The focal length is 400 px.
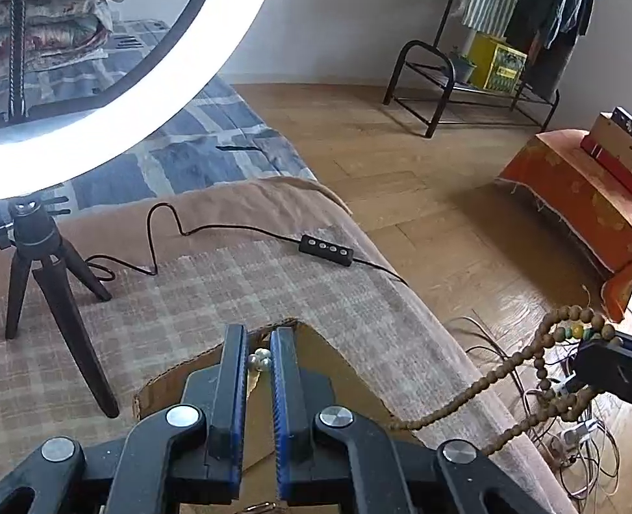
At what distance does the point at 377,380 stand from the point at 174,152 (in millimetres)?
462

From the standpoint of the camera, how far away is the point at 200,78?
0.644 ft

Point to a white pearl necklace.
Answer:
(260, 361)

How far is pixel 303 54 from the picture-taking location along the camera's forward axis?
169.3cm

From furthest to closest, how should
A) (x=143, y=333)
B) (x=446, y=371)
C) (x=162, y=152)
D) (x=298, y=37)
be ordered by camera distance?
(x=298, y=37)
(x=162, y=152)
(x=446, y=371)
(x=143, y=333)

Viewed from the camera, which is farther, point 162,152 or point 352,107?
point 352,107

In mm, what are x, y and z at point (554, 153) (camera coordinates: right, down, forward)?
(950, -383, 1331)

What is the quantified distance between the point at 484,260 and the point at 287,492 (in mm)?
1236

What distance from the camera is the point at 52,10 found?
0.626m

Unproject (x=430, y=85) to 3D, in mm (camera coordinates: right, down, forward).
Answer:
(712, -998, 2164)

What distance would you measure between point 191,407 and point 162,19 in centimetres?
155.9

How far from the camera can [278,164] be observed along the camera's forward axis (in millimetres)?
653

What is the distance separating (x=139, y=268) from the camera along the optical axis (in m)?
0.401

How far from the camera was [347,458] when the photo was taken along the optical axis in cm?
7.2

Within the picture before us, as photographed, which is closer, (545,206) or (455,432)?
(455,432)

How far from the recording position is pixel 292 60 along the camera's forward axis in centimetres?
168.5

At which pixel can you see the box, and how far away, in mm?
[158, 388], 276 mm

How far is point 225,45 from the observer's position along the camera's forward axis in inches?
7.38

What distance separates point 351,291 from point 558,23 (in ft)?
6.758
